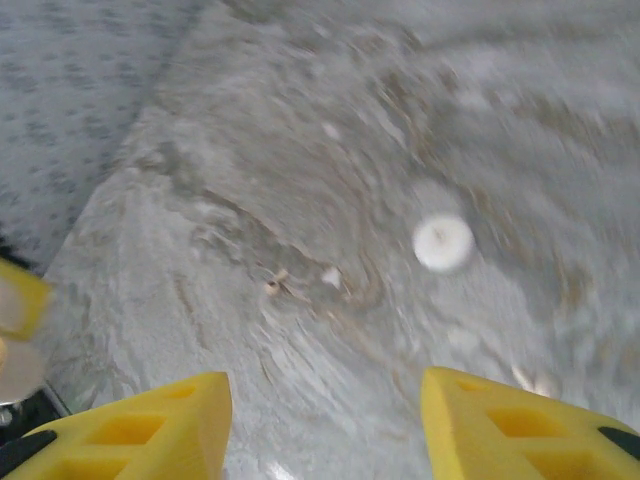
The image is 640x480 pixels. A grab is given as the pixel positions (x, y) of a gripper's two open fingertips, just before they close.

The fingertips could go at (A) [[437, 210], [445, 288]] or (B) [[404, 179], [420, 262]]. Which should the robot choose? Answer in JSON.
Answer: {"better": "A", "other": "finger_hits_object"}

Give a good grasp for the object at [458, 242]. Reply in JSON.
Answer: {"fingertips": [[410, 266], [482, 225]]}

